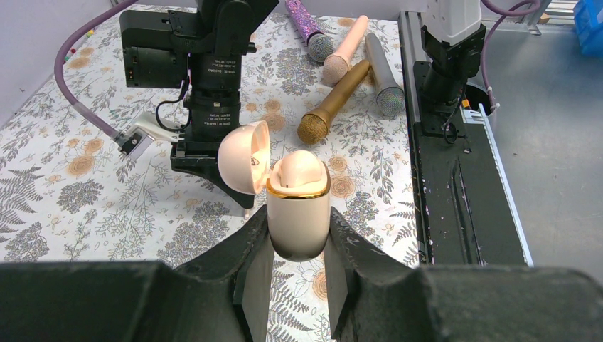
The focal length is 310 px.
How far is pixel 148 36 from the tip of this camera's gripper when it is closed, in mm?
245

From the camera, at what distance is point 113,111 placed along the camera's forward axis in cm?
55.2

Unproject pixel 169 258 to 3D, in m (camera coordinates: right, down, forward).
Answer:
(-0.174, 0.109, 0.396)

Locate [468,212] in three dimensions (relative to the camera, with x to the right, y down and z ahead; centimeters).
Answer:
(23.5, 5.5, 43.3)

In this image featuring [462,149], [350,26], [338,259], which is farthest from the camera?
[350,26]

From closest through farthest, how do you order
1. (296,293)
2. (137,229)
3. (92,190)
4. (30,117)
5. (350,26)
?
(296,293) < (137,229) < (92,190) < (30,117) < (350,26)

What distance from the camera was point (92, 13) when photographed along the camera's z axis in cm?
73.5

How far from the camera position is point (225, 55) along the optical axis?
0.309m

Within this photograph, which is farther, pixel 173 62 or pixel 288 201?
pixel 173 62

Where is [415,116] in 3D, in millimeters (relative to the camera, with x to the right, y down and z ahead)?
(200, -102, 542)

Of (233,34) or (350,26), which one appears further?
(350,26)

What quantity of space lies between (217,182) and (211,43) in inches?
6.36

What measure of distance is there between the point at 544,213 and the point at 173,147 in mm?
506

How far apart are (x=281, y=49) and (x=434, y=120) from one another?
35.4 cm

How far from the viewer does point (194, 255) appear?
399 millimetres

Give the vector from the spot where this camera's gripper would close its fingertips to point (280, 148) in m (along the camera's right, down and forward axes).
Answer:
(-0.035, -0.061, 0.354)

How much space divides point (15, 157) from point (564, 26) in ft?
3.767

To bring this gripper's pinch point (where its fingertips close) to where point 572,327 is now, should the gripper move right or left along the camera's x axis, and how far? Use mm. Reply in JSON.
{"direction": "right", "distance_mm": 29}

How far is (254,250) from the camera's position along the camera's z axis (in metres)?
0.090

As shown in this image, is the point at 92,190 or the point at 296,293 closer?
the point at 296,293

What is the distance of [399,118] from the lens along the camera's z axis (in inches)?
21.30

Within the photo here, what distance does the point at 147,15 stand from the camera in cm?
29.0

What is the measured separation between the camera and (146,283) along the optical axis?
34mm

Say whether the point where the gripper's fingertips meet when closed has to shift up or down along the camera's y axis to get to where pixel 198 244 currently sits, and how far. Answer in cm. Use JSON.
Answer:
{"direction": "down", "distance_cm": 7.5}

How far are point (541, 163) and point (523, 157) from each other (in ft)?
0.085

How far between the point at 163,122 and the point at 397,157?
1.133ft

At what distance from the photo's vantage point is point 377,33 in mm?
695
